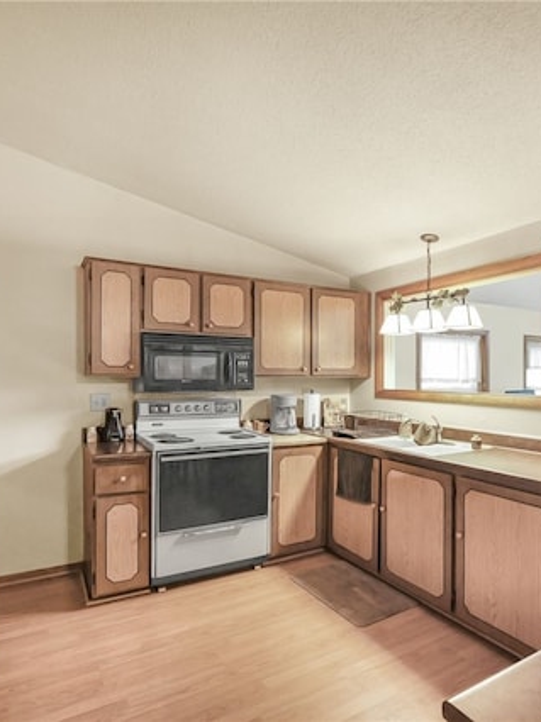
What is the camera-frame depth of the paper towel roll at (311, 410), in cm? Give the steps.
Edge pixels: (312, 390), (312, 430)
Real span across the view: about 32.6 cm
Span in pixels = 430 - 390 = 40 px
Focal length: about 470 px
Depth = focal length * real span / span in pixels = 470 * 32.6 / 40 = 383.1 cm
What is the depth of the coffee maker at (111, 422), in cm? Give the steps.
Edge pixels: (111, 406), (111, 442)
Real span across the view: about 23.6 cm
Span in pixels = 442 - 406 = 36 px
Depth = focal length * real span / span in pixels = 470 * 23.6 / 36 = 308.1 cm
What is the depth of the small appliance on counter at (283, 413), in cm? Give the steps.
Edge pixels: (284, 393), (283, 434)
Real span across the view: about 32.6 cm
Span in pixels = sqrt((284 - 283)^2 + (434 - 393)^2) = 41 px
Depth = focal length * real span / span in pixels = 470 * 32.6 / 41 = 373.7 cm
